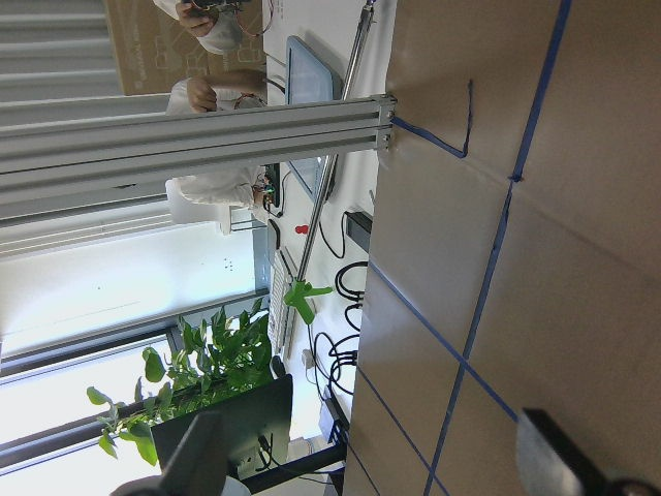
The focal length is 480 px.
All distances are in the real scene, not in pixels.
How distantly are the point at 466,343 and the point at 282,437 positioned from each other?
77.2 centimetres

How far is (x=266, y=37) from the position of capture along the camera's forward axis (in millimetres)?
1166

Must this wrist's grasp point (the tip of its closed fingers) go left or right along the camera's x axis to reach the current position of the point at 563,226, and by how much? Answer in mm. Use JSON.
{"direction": "right", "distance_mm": 194}

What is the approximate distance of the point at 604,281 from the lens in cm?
40.2

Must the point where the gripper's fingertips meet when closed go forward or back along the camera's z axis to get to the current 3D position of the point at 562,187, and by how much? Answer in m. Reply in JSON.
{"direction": "forward", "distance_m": 0.260}

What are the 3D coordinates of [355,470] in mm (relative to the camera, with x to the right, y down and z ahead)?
(50, 478, 1032)

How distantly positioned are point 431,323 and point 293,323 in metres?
0.856

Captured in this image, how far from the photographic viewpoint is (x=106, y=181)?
49.4cm

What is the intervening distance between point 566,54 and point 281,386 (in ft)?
2.963

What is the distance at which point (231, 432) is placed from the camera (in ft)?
3.581

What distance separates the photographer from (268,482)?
1162 millimetres

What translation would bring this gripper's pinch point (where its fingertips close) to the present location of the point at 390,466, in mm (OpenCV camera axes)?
(93, 337, 707)

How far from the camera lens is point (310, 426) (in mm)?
1491

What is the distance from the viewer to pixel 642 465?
15.92 inches

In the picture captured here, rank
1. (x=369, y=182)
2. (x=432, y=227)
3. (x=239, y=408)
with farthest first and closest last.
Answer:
(x=239, y=408), (x=369, y=182), (x=432, y=227)

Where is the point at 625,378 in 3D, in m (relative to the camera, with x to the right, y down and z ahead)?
(0.246, 0.110, 0.403)

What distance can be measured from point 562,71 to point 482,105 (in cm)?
9.6

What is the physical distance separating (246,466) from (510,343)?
90.7 centimetres

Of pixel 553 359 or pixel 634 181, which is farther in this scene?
pixel 553 359

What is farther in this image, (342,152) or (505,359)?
(342,152)

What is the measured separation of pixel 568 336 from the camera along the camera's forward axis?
44.7cm

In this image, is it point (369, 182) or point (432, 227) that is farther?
point (369, 182)

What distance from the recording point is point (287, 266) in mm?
1329

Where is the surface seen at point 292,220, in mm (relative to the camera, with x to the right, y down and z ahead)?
(-106, -73, 1273)

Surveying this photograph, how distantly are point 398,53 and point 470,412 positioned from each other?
459 mm

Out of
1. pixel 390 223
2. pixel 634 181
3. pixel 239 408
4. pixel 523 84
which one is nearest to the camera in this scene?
pixel 634 181

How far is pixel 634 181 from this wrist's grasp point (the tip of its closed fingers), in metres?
0.314
